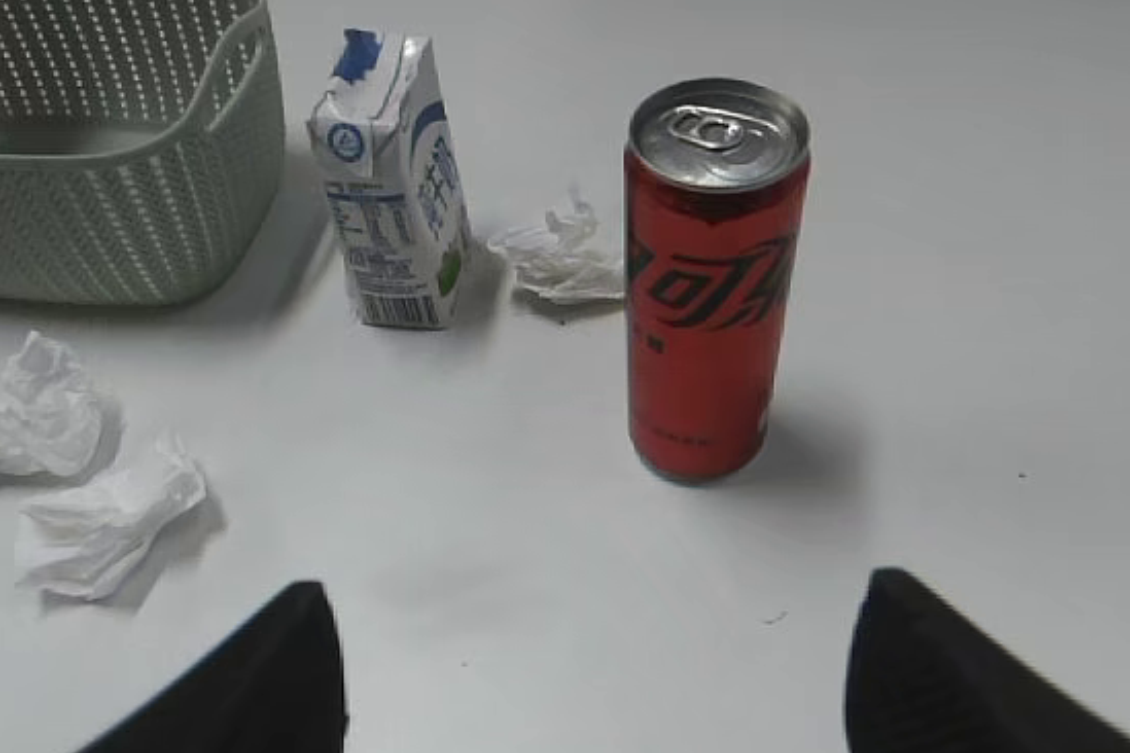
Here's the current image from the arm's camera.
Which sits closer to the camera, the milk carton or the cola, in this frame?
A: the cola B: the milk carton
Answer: A
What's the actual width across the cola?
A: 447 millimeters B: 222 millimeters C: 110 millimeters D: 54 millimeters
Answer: D
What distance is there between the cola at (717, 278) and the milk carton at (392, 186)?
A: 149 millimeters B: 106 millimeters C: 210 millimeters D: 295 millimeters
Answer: A
